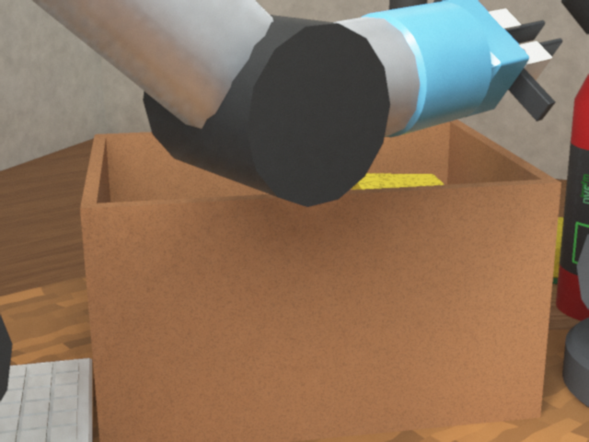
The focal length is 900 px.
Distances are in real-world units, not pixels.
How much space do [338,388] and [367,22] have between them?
266mm

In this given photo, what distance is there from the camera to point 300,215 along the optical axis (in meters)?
0.55

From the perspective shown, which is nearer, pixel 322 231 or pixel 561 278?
pixel 322 231

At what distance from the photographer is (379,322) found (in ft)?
1.92

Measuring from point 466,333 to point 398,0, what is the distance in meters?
0.46

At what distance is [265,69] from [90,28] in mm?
68

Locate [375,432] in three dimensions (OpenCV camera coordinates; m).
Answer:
(0.055, 0.143, 0.611)

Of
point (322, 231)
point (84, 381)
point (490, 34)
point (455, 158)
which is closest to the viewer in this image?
point (490, 34)

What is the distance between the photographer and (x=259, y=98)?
1.159 ft

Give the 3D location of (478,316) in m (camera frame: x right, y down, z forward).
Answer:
(0.121, 0.063, 0.597)

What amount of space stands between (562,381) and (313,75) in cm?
40.9

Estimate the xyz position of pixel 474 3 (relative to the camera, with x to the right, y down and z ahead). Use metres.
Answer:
(0.096, -0.117, 0.484)

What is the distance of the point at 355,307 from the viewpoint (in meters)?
0.58

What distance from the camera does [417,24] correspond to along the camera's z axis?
1.419ft

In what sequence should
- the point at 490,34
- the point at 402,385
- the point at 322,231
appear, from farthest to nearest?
the point at 402,385 → the point at 322,231 → the point at 490,34

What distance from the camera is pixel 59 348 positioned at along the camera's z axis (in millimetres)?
738

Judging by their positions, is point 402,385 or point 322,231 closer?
point 322,231

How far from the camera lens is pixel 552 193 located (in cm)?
57.8

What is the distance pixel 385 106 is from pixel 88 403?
0.34 meters

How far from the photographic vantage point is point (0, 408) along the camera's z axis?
61.4 centimetres

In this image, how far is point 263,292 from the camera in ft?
1.86

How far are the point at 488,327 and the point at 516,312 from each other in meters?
0.02

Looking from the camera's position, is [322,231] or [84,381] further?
[84,381]
